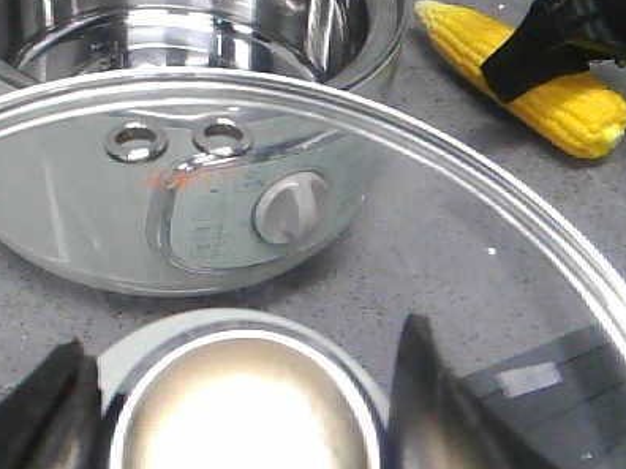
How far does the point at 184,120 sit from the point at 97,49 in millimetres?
213

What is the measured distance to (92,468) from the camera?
0.344 ft

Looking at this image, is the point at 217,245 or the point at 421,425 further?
the point at 217,245

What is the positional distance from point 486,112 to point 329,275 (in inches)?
8.12

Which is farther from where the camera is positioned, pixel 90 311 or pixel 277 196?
pixel 90 311

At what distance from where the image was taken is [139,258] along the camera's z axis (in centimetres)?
36.1

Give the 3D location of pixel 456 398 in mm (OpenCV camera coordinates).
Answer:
(18, 21, 102)

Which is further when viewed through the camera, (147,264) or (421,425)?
(147,264)

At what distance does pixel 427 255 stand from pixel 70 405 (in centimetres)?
38.2

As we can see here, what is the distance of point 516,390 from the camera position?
416 mm

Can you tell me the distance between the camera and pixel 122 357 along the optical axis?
0.381ft

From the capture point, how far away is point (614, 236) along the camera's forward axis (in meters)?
0.50

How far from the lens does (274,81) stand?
19.3 cm

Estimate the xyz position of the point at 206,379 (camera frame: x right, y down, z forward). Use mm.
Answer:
(-16, 21, 112)

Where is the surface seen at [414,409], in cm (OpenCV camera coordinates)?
(1.4, 2.4, 10.8)

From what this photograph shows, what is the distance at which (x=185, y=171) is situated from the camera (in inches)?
12.75

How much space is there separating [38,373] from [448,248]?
390 mm

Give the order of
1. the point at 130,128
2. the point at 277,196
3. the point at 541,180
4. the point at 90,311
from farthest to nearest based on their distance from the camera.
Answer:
1. the point at 541,180
2. the point at 90,311
3. the point at 277,196
4. the point at 130,128

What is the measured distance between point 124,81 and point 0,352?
0.24 metres

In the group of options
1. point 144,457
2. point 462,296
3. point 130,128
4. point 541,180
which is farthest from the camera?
point 541,180

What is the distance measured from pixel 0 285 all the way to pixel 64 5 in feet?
0.59

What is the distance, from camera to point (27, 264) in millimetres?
416

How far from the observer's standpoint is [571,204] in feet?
1.70
